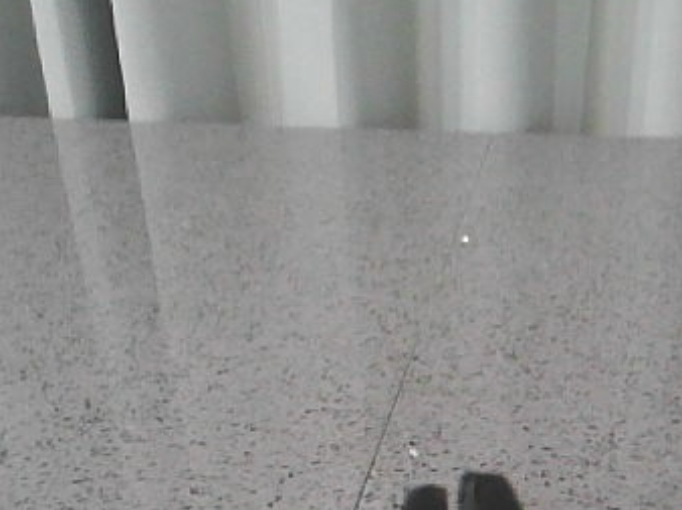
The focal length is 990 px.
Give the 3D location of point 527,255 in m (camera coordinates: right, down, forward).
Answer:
(0.097, 0.000, 0.512)

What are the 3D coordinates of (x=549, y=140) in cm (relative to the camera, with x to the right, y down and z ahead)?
(14.8, -8.2, 69.8)

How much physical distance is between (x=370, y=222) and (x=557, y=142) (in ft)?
0.639

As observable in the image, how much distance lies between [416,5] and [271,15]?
0.106 meters

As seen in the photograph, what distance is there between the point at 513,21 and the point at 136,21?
274mm

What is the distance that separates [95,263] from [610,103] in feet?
1.262

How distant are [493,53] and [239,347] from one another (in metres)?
0.356

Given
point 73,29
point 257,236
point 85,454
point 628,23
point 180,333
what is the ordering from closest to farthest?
1. point 85,454
2. point 180,333
3. point 257,236
4. point 628,23
5. point 73,29

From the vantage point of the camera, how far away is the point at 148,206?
0.611m

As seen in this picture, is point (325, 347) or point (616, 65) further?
point (616, 65)

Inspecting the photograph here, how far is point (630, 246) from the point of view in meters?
0.513

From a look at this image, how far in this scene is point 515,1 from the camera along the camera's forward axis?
0.682 meters

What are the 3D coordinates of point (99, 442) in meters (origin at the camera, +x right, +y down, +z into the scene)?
(-0.088, 0.069, 0.376)

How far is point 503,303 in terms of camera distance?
0.462 metres

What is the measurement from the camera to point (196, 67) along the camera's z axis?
77.0cm

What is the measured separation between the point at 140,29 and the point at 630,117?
0.363m

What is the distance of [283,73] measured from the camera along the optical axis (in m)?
0.750

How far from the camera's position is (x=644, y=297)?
45.7 centimetres

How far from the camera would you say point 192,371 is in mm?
420

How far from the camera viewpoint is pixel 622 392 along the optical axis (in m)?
0.382

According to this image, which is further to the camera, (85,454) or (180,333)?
(180,333)

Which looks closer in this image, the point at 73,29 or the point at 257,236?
the point at 257,236

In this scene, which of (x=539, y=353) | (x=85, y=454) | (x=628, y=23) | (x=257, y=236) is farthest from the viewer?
(x=628, y=23)
